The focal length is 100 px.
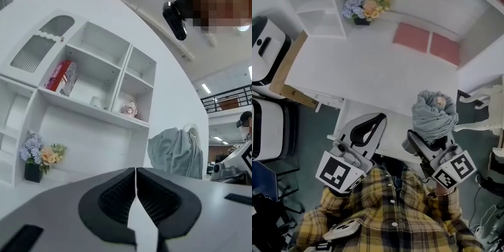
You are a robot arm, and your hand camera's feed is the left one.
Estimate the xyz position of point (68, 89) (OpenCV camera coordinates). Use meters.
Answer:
(-0.389, -0.243, 0.599)

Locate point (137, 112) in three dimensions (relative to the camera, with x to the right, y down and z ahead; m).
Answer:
(0.094, -0.117, 0.825)

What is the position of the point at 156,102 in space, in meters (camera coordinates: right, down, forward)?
(0.340, -0.266, 1.064)

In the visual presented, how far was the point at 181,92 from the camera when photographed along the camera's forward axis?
137.8 cm

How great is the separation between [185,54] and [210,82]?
6.773 ft

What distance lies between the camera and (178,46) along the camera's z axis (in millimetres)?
3877

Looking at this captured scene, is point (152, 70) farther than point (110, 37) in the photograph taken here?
Yes

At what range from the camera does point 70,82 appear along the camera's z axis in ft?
1.92

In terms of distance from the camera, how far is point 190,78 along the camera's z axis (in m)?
4.49

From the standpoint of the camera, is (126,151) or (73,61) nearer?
(73,61)

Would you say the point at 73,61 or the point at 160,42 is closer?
the point at 73,61

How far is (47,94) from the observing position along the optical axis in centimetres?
43.6

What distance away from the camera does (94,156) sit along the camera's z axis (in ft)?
2.33

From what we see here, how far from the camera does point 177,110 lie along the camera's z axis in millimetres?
1254

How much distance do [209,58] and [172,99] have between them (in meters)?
5.33

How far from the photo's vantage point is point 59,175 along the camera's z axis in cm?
57.8

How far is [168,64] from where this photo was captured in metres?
1.32

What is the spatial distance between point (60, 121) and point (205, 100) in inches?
215.47

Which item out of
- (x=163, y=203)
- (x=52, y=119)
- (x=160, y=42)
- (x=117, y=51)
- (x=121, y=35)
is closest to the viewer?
(x=163, y=203)

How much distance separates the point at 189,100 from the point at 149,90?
3.816ft

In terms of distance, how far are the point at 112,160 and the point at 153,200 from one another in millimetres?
732

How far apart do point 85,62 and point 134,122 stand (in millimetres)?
530

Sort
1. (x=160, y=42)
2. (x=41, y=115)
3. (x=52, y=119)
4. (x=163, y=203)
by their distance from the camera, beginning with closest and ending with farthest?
(x=163, y=203)
(x=41, y=115)
(x=52, y=119)
(x=160, y=42)
